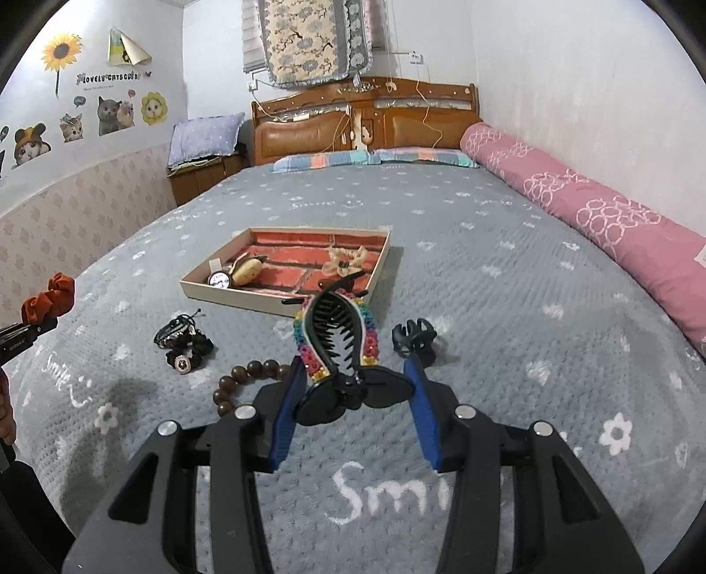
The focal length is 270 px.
[request] Work out how far point 238,193 is from the camera's viewpoint. (Unit: inches) Leave out the unit.
[reply] 44.7
[request] which is deeper point 389,137 or point 407,248
[reply] point 389,137
[request] Distance from camera to point 238,332: does it exceed 10in? Return a boolean.
[reply] True
[request] depth of point 309,136
(Unit: inches) Leave out the unit.
[reply] 69.5
[request] camera to point 200,361 distance pls
(Unit: inches) Leave out the unit.
[reply] 11.6
[request] Has point 395,80 got more than 45in of space between it and the camera? Return a boolean.
[reply] True
[request] Report the point-to-point distance between point 200,361 and point 407,248. (Unit: inches) Leave out the unit.
[reply] 16.0
